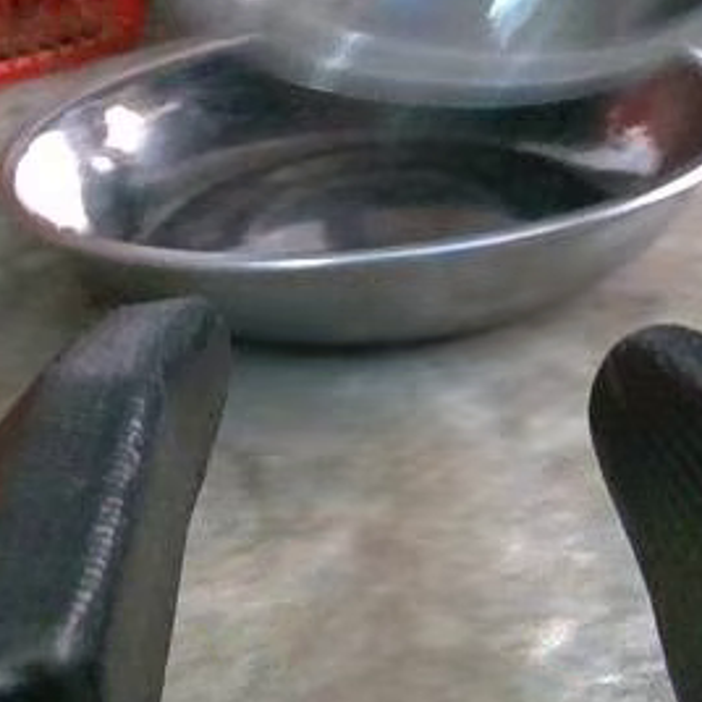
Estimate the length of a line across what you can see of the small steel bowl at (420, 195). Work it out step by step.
True size: about 13.5 cm
Endpoints: (3, 184), (678, 203)
Size in the image = sqrt((678 - 3)^2 + (203 - 184)^2) = 675 px
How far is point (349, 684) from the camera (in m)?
0.133
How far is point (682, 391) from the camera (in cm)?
8.5
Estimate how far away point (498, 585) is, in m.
0.146
